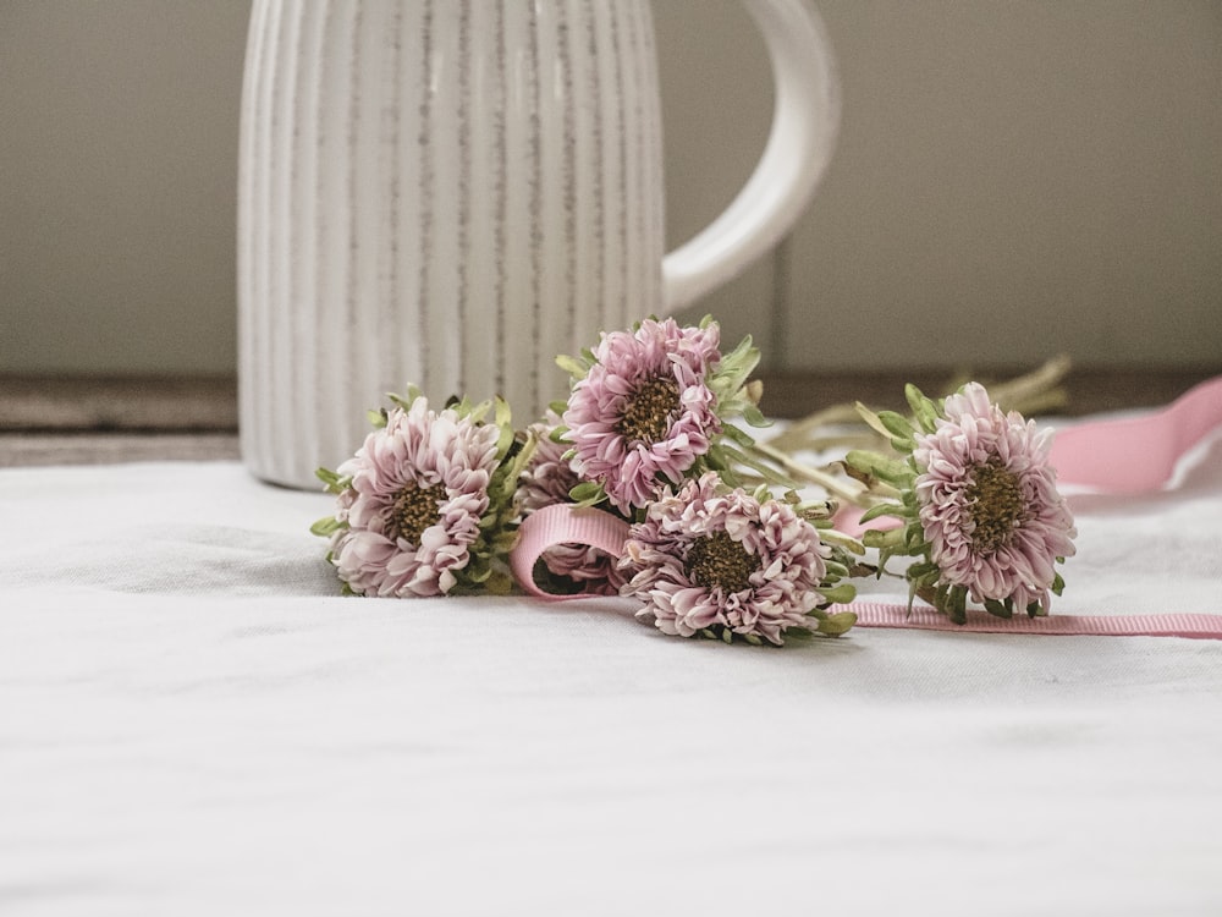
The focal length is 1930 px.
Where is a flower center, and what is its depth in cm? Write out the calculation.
Position in the image: (994, 505)
Edges: (991, 552), (996, 461)
Apparent size = sqrt((996 - 991)^2 + (552 - 461)^2) = 91 px
True size ≈ 2.2 cm
Distance from the camera = focal length * true size / apparent size = 1930 * 2.2 / 91 = 46.7 cm
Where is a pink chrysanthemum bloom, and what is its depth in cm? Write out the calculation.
Position in the image: (992, 503)
Edges: (958, 395), (1029, 613)
Apparent size = sqrt((1029 - 958)^2 + (613 - 395)^2) = 229 px
True size ≈ 5.6 cm
Distance from the camera = focal length * true size / apparent size = 1930 * 5.6 / 229 = 47.2 cm
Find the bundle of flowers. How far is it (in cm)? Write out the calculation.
Position in the image: (698, 501)
Edges: (325, 483), (1071, 520)
Apparent size = sqrt((1071 - 325)^2 + (520 - 483)^2) = 747 px
True size ≈ 18.5 cm
Distance from the camera = focal length * true size / apparent size = 1930 * 18.5 / 747 = 47.8 cm
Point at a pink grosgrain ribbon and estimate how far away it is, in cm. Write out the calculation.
Position in the image: (563, 533)
Edges: (510, 561), (621, 519)
Apparent size = sqrt((621 - 510)^2 + (561 - 519)^2) = 119 px
True size ≈ 3.0 cm
Distance from the camera = focal length * true size / apparent size = 1930 * 3.0 / 119 = 48.7 cm
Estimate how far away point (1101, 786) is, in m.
0.382
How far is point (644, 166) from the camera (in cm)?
62.0
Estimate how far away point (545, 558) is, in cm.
50.8
